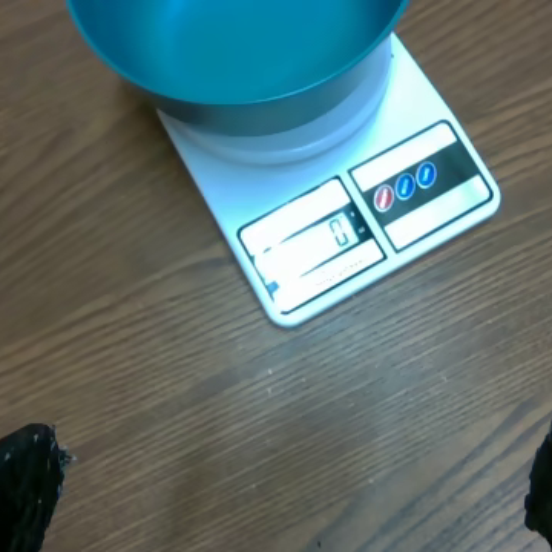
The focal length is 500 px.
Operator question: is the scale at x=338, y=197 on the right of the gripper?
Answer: Yes.
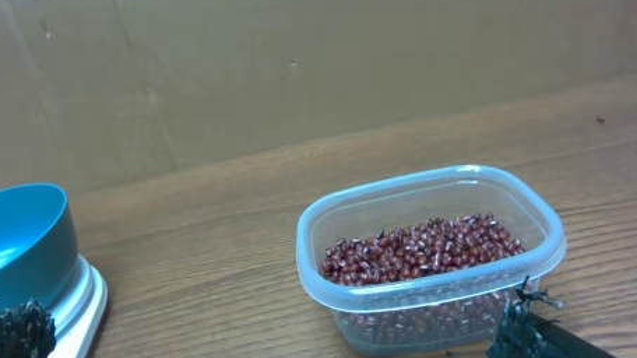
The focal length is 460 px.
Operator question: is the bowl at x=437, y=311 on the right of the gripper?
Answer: Yes.
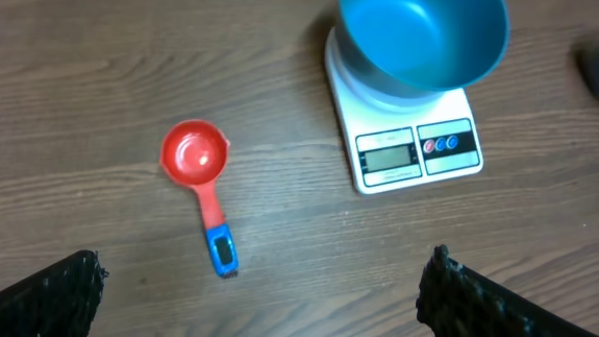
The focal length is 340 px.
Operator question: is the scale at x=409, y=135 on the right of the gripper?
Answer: Yes.
